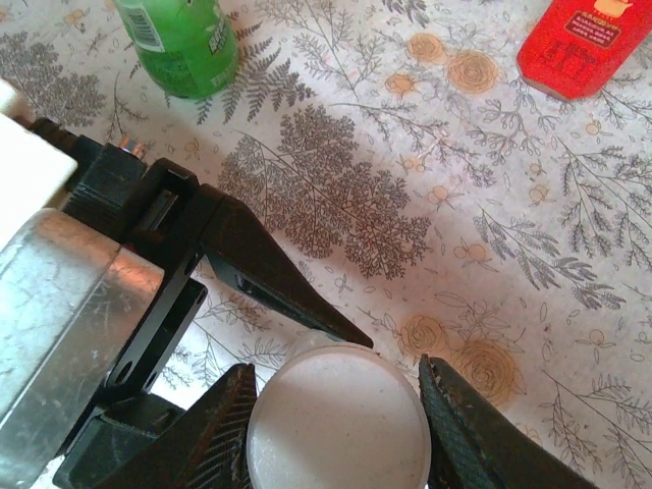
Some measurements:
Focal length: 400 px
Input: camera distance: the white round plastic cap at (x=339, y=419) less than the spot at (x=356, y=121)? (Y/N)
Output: Y
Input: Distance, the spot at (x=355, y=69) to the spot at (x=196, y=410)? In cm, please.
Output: 29.0cm
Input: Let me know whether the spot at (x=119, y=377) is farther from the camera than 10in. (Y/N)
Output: N
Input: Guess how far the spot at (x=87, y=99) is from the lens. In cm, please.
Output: 30.2cm
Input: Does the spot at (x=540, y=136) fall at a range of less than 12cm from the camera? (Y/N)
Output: N
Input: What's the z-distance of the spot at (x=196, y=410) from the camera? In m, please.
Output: 0.069m
